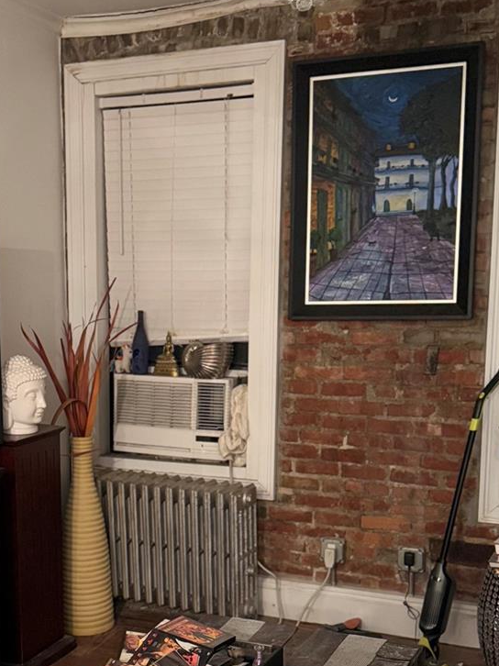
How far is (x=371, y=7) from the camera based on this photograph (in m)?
4.07

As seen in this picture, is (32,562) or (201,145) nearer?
(32,562)

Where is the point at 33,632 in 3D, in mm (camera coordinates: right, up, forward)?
(-827, -1150, 3653)

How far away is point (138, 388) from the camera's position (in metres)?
4.49

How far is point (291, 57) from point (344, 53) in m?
0.22

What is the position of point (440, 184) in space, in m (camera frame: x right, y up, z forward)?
(0.72, 0.55, 3.97)

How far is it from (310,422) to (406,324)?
567 mm

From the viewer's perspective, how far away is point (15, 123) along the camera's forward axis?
13.6ft

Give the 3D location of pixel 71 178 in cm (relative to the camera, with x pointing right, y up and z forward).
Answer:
(-81, 69, 449)

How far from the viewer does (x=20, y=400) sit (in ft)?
12.1

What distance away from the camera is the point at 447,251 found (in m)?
3.96

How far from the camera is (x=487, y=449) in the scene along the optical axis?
393cm

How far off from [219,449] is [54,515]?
0.84 meters

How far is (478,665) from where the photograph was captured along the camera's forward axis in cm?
382

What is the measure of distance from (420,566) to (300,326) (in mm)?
1100

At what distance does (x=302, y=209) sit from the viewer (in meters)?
4.16

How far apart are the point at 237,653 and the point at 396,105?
235cm

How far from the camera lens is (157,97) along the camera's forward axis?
14.6 feet

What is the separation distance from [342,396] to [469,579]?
89 centimetres
